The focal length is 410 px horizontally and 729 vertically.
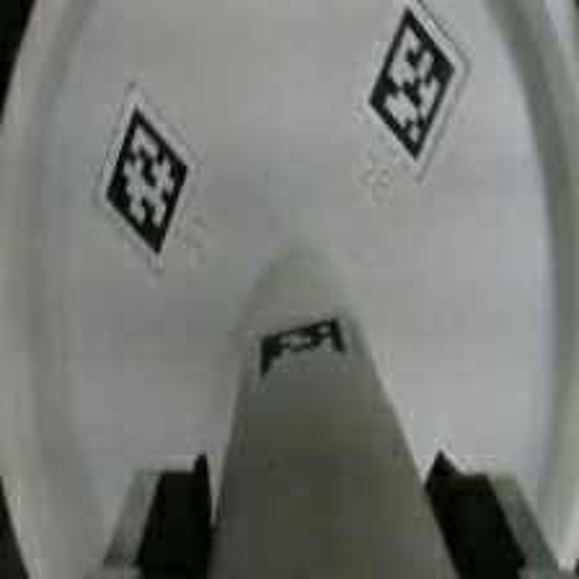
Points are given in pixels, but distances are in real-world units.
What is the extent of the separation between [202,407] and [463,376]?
9.4cm

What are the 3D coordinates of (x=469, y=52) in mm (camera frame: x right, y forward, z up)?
(57, 133, 42)

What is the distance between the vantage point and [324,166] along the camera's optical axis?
137mm

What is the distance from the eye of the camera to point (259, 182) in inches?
5.41

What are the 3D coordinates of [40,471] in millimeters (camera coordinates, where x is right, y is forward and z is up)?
(-91, 146, -38)

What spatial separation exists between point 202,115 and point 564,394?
0.139 metres

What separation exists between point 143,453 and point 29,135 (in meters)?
0.071

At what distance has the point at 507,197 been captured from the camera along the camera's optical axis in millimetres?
139

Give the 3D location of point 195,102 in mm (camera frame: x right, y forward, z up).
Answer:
(-32, 134, 34)

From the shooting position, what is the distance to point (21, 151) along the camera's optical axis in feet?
0.429

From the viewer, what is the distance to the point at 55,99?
13.2 centimetres

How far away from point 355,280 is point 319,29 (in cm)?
4.8

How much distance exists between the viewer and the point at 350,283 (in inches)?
5.59

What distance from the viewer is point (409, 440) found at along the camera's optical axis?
0.150 meters

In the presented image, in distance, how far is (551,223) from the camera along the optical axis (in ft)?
0.458

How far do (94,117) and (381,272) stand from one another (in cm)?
10.0

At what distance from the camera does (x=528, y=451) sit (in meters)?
0.151

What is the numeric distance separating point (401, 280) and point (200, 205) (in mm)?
71
